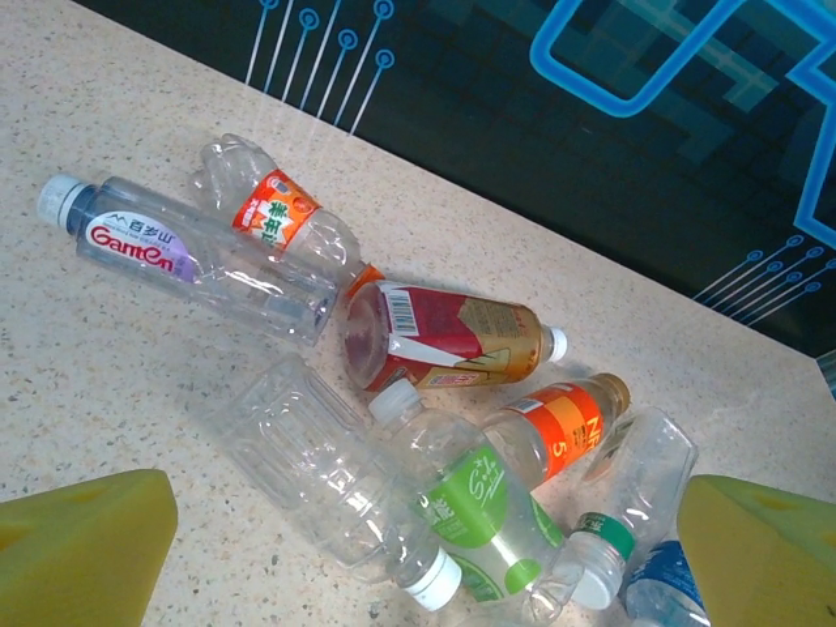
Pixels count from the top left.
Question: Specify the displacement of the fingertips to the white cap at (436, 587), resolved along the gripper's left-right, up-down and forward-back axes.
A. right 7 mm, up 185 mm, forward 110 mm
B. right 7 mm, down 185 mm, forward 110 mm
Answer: B

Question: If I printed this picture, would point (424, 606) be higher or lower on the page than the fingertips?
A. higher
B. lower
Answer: B

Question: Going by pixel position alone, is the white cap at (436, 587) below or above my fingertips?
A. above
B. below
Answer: B

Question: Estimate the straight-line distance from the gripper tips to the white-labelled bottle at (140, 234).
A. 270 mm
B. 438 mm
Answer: A

